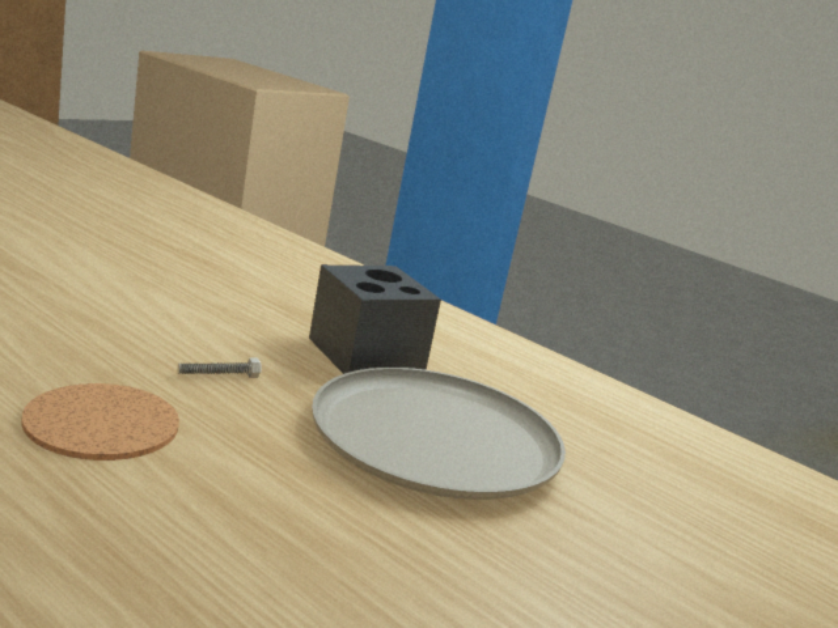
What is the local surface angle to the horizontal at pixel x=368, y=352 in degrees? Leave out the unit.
90
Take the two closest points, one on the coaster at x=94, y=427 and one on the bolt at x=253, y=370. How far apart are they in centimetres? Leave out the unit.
3.6
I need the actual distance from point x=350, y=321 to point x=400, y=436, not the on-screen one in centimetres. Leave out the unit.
11.0
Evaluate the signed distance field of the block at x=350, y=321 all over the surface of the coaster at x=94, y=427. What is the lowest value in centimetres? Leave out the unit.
14.2
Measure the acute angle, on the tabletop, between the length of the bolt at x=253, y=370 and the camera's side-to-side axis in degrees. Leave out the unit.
25
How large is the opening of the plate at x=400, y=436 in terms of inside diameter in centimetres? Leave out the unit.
16.2
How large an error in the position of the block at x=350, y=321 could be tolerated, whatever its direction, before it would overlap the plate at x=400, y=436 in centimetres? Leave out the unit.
1.2
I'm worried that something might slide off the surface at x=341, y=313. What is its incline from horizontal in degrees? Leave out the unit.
90
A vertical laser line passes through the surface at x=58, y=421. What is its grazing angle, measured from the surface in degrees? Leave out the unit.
90
